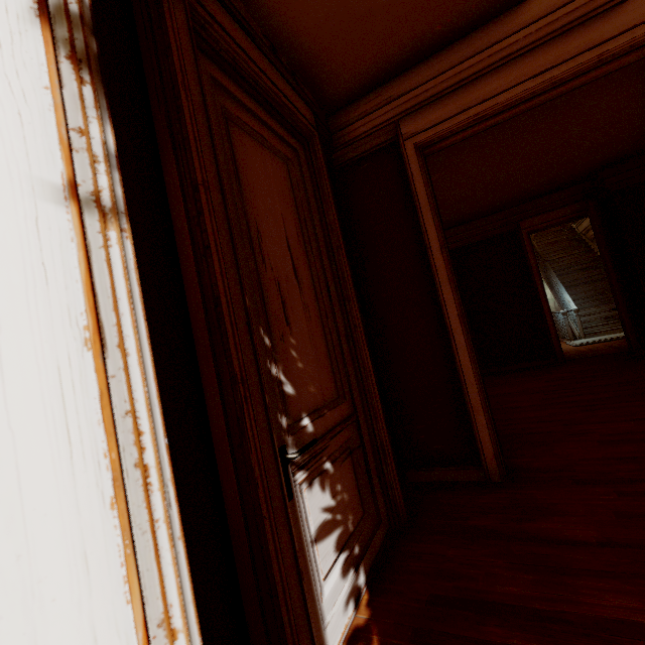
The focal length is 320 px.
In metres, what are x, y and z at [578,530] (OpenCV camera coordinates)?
(1.60, 1.30, 2.01)

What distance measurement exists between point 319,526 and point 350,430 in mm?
679

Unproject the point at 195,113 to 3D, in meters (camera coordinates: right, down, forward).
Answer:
(-0.57, -0.93, 1.44)

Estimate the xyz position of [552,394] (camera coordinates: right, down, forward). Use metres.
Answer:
(3.60, 1.13, 5.04)

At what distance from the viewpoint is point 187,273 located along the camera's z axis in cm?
136

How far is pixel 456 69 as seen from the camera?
2848 millimetres

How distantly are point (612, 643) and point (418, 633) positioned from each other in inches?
31.1

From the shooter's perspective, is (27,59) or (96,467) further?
(27,59)

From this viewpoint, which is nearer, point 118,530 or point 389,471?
point 118,530

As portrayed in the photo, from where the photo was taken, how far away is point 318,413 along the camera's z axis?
201 cm

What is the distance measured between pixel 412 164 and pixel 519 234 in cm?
615

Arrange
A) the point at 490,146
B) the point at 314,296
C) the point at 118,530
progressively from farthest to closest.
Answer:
the point at 490,146 > the point at 314,296 > the point at 118,530

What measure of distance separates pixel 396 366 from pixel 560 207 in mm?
6989

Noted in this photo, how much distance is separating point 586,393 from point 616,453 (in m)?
2.26

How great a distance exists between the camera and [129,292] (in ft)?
1.58

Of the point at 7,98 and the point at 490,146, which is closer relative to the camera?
the point at 7,98

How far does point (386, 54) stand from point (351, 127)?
0.65 meters

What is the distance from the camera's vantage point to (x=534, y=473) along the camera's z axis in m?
2.82

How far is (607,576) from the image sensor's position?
1.65 metres

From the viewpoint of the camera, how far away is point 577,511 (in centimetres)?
219

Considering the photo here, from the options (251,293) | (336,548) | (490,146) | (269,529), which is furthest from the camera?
(490,146)

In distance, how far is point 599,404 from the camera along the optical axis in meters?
4.15

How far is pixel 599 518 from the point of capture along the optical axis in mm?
2080
